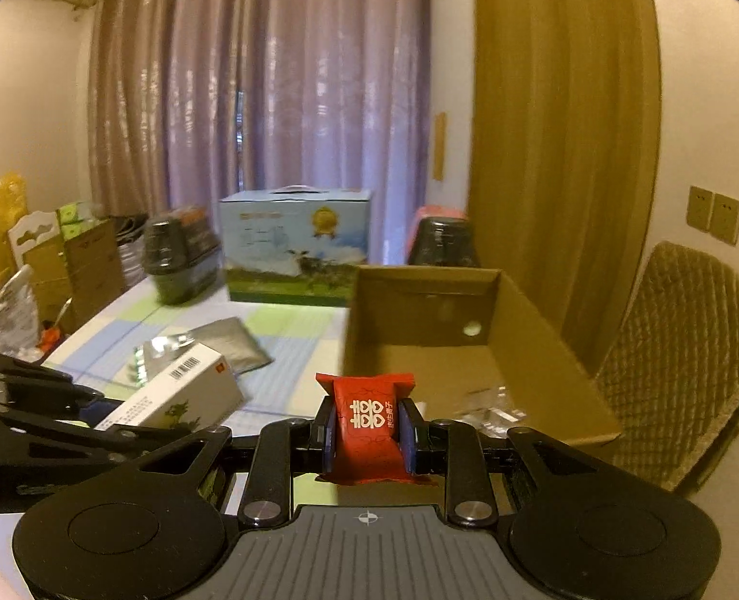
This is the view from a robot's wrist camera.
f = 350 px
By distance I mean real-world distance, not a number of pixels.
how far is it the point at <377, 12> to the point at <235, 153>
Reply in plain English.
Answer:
The point at <377, 12> and the point at <235, 153> sit about 0.890 m from each other.
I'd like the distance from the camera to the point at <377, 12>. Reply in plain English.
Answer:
Along the camera's viewing axis, the point at <377, 12> is 1.177 m out.
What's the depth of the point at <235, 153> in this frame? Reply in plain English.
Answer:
The photo places the point at <235, 153> at a depth of 1.447 m.
